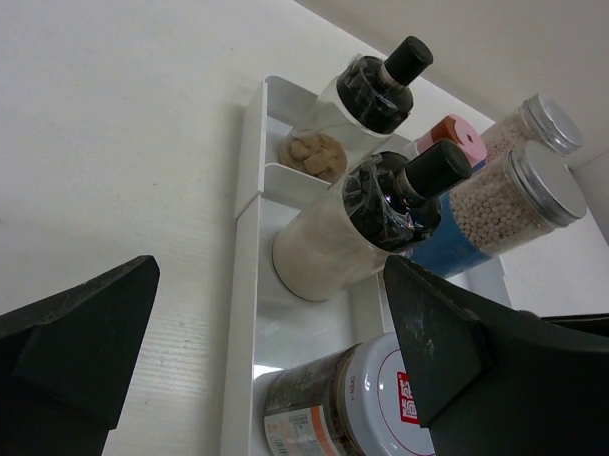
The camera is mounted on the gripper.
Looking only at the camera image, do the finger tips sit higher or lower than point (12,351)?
Higher.
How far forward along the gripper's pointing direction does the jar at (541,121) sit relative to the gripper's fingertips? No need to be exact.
0.18 metres.
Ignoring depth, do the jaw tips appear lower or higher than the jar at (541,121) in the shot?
Lower.
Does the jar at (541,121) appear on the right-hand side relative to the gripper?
Yes.
